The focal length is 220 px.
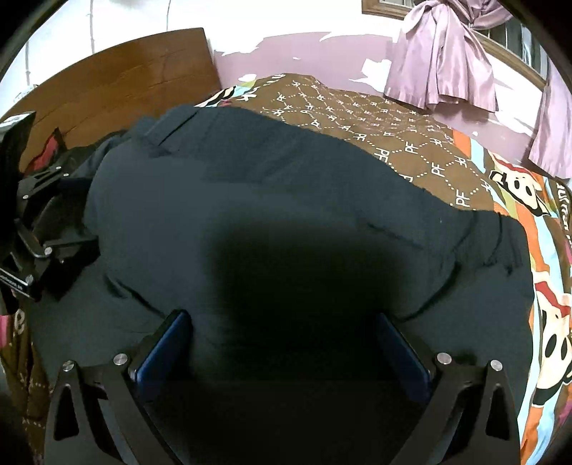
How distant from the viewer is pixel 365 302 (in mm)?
104

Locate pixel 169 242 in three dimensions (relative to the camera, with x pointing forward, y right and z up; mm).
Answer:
(106, -59, 4)

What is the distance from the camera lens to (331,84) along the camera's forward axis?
798mm

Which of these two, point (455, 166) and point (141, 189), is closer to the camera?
point (141, 189)

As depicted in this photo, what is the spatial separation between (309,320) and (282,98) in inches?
27.74

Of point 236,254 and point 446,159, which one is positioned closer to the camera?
point 236,254

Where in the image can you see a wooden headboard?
(118, 79)

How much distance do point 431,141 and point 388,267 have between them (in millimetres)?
402

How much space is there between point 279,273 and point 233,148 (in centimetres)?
9.0

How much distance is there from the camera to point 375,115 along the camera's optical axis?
0.57 m

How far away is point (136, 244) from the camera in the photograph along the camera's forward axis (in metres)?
0.11

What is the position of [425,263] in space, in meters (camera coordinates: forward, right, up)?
(0.108, 0.083, -0.008)

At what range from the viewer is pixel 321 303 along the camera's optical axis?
102 millimetres

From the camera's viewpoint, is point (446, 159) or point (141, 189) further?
point (446, 159)

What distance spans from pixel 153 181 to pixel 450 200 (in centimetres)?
37.4

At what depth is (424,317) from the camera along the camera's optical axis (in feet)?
0.33

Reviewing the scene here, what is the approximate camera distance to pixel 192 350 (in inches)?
3.80

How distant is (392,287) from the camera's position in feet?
0.34
